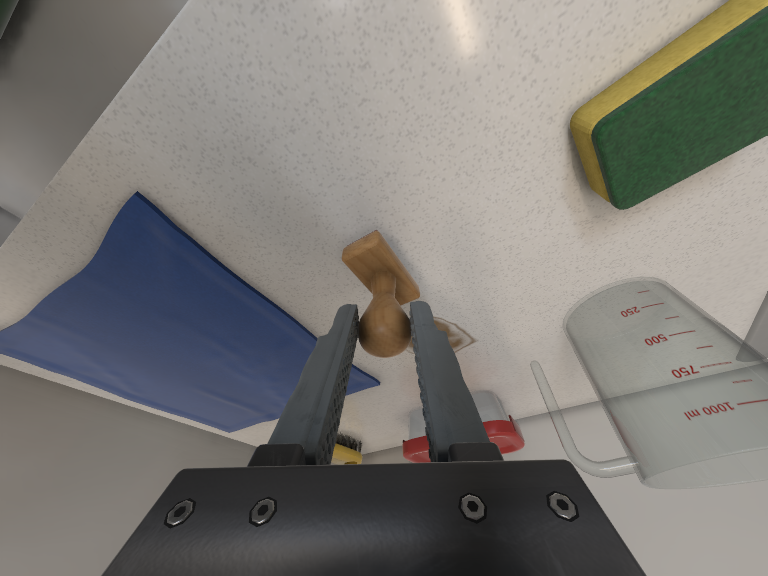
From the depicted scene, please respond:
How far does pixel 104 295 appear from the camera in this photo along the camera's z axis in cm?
25.7

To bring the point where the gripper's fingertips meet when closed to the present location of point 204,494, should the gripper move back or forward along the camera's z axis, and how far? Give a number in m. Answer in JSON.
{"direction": "back", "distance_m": 0.115}

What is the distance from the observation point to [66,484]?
0.375 metres

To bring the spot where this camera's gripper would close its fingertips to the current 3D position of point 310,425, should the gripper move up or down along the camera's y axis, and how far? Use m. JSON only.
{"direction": "down", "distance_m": 0.023}

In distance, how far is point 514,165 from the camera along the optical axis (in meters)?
0.187

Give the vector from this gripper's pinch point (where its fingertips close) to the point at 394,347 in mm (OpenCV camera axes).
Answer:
(5, 16, -18)

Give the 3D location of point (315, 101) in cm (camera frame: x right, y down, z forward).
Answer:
(-3.9, -10.7, 15.9)

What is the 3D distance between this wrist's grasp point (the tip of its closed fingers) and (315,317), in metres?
0.144

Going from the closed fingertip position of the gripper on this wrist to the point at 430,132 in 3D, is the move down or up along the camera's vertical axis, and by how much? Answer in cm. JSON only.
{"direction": "up", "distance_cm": 11.3}

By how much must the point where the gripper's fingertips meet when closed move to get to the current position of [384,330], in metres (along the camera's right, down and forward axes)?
(0.000, 0.006, -0.021)

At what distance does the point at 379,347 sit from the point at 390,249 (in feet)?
0.226

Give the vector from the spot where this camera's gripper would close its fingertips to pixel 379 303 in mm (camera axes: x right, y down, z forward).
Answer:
(-3, -8, -7)

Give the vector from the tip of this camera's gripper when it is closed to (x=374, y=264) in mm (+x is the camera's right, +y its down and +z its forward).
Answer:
(-7, -32, 16)

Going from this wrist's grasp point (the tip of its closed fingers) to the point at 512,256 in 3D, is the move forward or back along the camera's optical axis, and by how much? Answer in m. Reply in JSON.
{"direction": "forward", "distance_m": 0.073}

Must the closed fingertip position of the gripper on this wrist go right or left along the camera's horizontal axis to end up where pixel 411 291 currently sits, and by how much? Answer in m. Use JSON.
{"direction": "right", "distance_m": 0.020}

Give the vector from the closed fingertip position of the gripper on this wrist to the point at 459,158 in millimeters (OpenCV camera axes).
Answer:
(50, -102, 15)

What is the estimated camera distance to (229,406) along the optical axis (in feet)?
1.397

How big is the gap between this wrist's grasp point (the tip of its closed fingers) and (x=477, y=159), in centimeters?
12.0

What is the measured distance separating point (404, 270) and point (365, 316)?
5.5 centimetres
